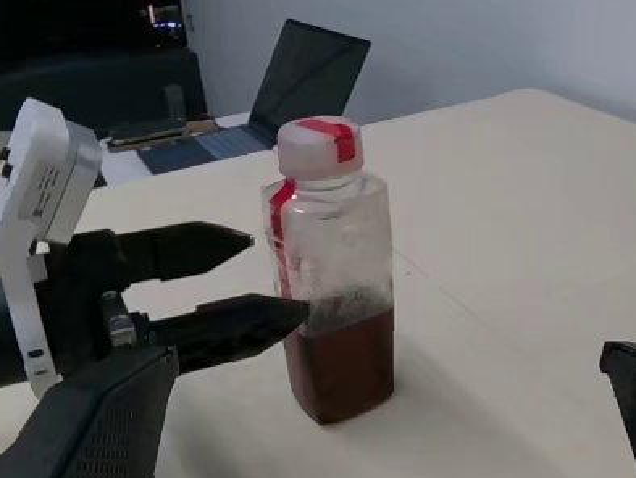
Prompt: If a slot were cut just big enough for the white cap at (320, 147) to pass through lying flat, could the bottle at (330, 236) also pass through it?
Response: No

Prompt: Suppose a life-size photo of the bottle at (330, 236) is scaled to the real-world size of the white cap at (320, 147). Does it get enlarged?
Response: No

